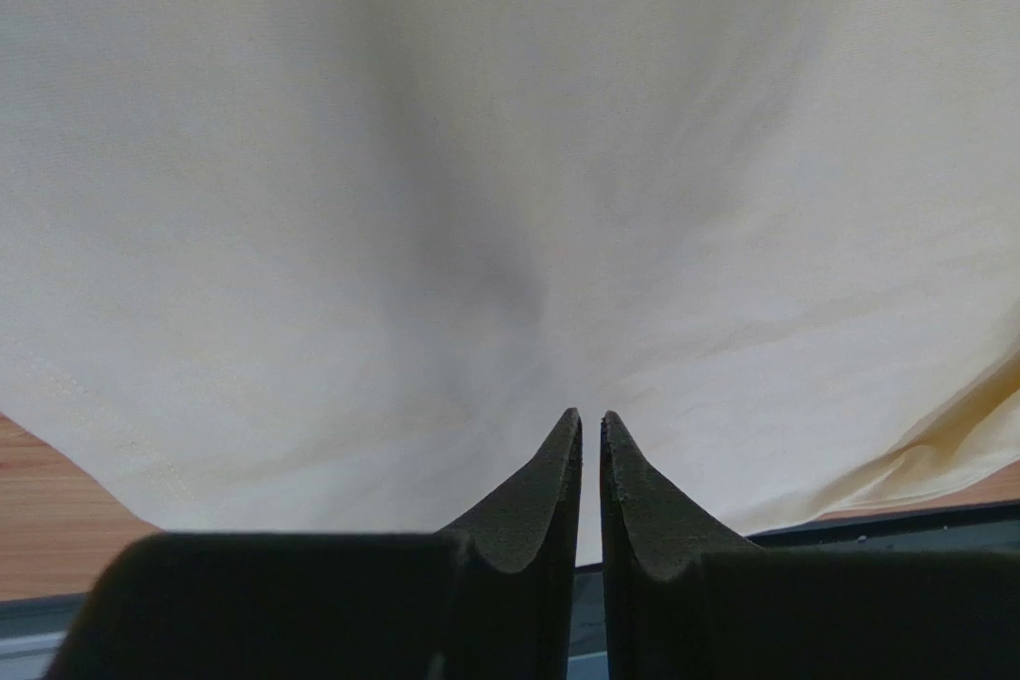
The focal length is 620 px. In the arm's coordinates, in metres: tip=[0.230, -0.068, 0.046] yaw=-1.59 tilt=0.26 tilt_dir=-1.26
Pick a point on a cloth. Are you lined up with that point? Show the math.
Cloth: at (381, 225)
Where the gripper would land: (556, 311)
Offset right in the picture ≈ -0.041 m
Offset up in the picture ≈ 0.036 m
Picture right, in the arm's axes = (cos(yaw), sin(yaw)) = (cos(-1.59), sin(-1.59)) = (-0.019, -1.000)
Picture up, in the arm's axes = (-sin(yaw), cos(yaw)) = (1.000, -0.019)
Move = offset right * picture right + offset up * picture up = -0.041 * (-0.019, -1.000) + 0.036 * (1.000, -0.019) = (0.037, 0.040) m
Goal = tip + move = (0.230, -0.068) + (0.037, 0.040) = (0.267, -0.028) m
Distance to move = sqrt(0.037^2 + 0.040^2) = 0.054 m
Lined up (within 0.02 m)? 0.054 >= 0.02, so no
